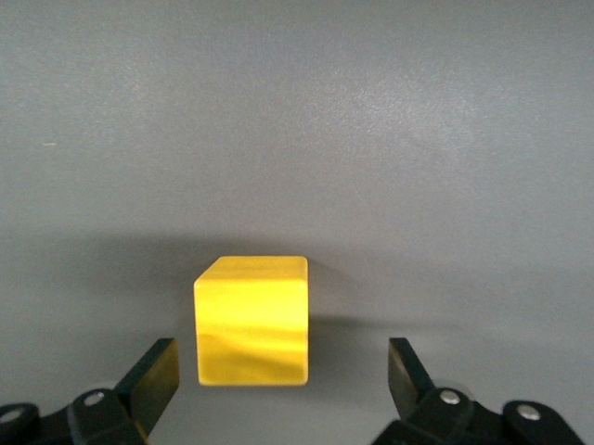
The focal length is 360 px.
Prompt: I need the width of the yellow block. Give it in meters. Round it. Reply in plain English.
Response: Side to side, the width of the yellow block is about 0.05 m.

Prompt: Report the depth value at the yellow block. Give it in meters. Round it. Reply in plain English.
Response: Looking through the camera, the yellow block is about 0.15 m away.

